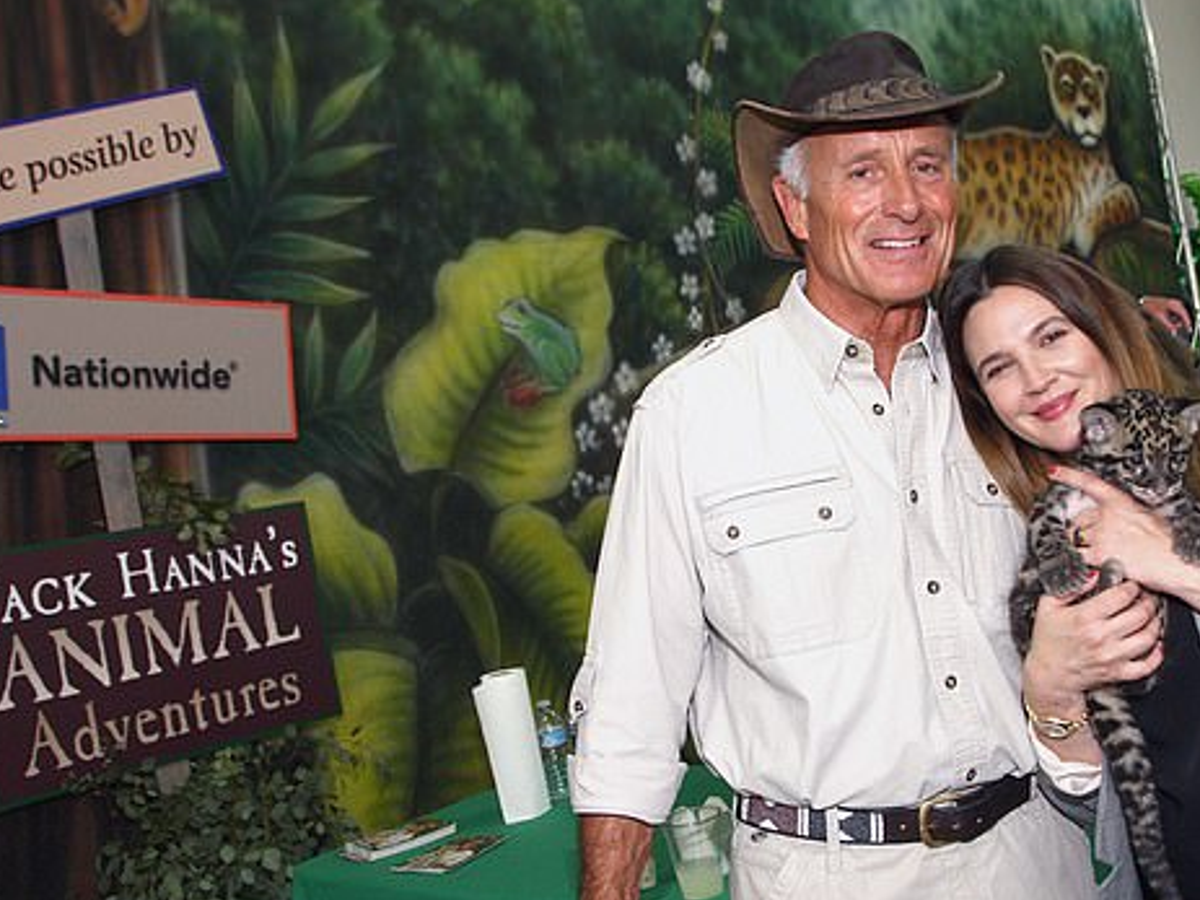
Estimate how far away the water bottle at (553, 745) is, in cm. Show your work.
Edge pixels: (550, 700), (560, 803)
True size: about 26.0 cm
Size in the image = sqrt((560 - 550)^2 + (803 - 700)^2) = 103 px
Focal length: about 1280 px
Distance = focal length * true size / size in the image = 1280 * 26.0 / 103 = 323.1 cm
